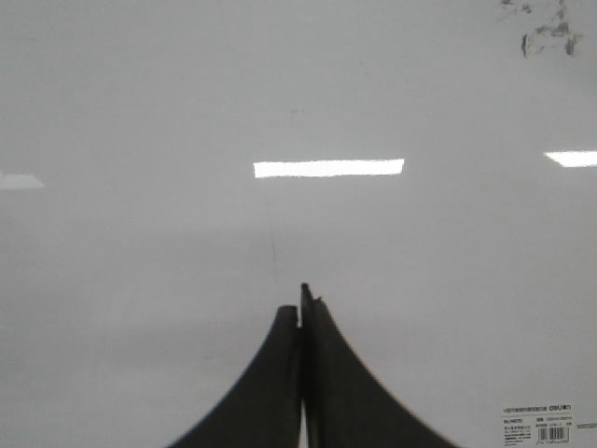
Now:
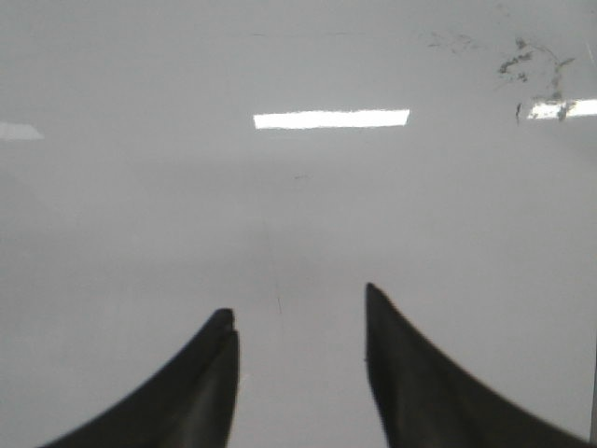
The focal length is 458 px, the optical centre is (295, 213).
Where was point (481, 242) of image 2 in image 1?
[493, 182]
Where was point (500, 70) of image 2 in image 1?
[503, 2]
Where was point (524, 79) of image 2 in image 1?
[528, 11]
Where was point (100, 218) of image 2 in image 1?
[81, 157]
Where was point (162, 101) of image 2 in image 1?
[152, 32]
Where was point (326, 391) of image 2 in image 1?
hidden
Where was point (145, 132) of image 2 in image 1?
[132, 64]
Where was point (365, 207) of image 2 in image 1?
[366, 144]
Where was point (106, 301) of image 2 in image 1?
[84, 250]
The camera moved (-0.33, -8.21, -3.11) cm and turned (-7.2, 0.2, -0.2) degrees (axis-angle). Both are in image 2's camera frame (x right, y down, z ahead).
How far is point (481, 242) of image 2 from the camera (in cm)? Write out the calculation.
Match in image 1: (493, 182)
Lens distortion: small
Without the rotation = (493, 182) rotated by (7.2, -0.2, 0.2) degrees = (495, 124)
Shift in y = 124 − 242 = -118 px
Pixels from centre = 124 − 213 = -89 px
Depth = (focal length × move down − pixels from centre × move ahead) / shift = (458 × (-8.21) − (-89) × (-3.11)) / (-118) = (-3760.18 − 276.79) / (-118) = -4036.97 / (-118) = 34.2 cm
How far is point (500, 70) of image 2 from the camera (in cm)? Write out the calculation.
Match in image 1: (503, 2)
Lens distortion: small
Without the rotation = (503, 2) rotated by (7.2, -0.2, 0.2) degrees = (516, -71)
Shift in y = -71 − 70 = -141 px
Pixels from centre = -71 − 213 = -284 px
Depth = (focal length × move down − pixels from centre × move ahead) / shift = (458 × (-8.21) − (-284) × (-3.11)) / (-141) = (-3760.18 − 883.24) / (-141) = -4643.42 / (-141) = 32.9 cm
